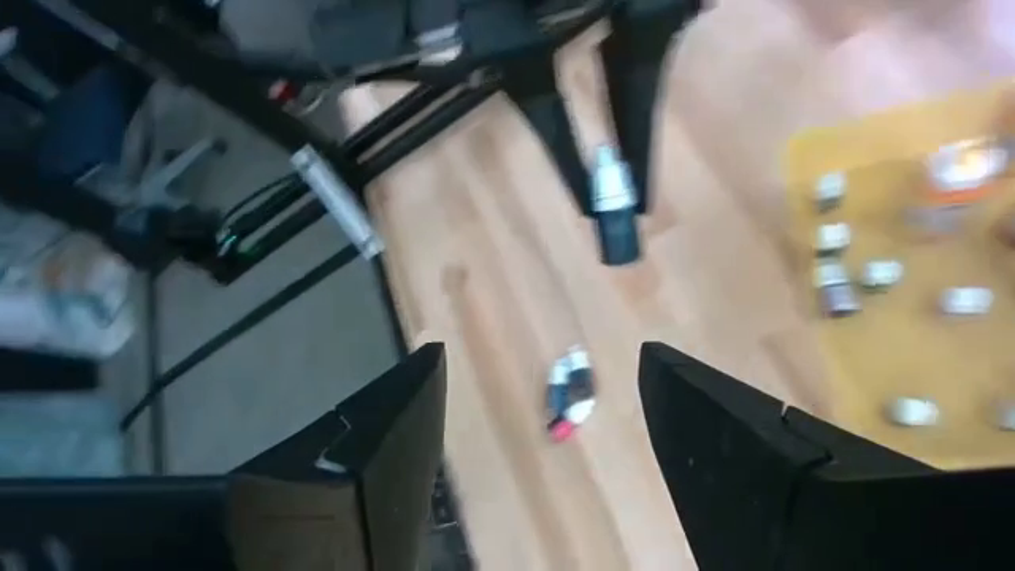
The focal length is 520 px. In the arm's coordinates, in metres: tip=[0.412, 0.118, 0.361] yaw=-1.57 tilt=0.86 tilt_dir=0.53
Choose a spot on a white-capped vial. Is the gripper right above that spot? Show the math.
White-capped vial: at (963, 300)
Going straight down, the gripper lands at: (753, 444)
Gap right in the image: about 0.153 m
Gap up in the image: about 0.094 m
Image right, in the arm's axes = (cos(yaw), sin(yaw)) = (cos(-1.57), sin(-1.57)) = (0.001, -1.000)
Image up, in the arm's axes = (-sin(yaw), cos(yaw)) = (1.000, 0.001)
Move = gap right * image right + gap up * image up = 0.153 * (0.001, -1.000) + 0.094 * (1.000, 0.001) = (0.094, -0.153) m
New position = tip + move = (0.412, 0.118) + (0.094, -0.153) = (0.506, -0.035) m
Length of the move = sqrt(0.094^2 + (-0.153)^2) = 0.180 m
Lined up (within 0.02 m)? 0.180 >= 0.02, so no
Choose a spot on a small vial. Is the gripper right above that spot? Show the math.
Small vial: at (833, 232)
Going straight down, the gripper lands at: (753, 444)
Gap right in the image: about 0.084 m
Gap up in the image: about 0.154 m
Image right, in the arm's axes = (cos(yaw), sin(yaw)) = (cos(-1.57), sin(-1.57)) = (0.001, -1.000)
Image up, in the arm's axes = (-sin(yaw), cos(yaw)) = (1.000, 0.001)
Move = gap right * image right + gap up * image up = 0.084 * (0.001, -1.000) + 0.154 * (1.000, 0.001) = (0.154, -0.084) m
New position = tip + move = (0.412, 0.118) + (0.154, -0.084) = (0.566, 0.034) m
Length of the move = sqrt(0.154^2 + (-0.084)^2) = 0.175 m
Lined up (within 0.02 m)? 0.175 >= 0.02, so no
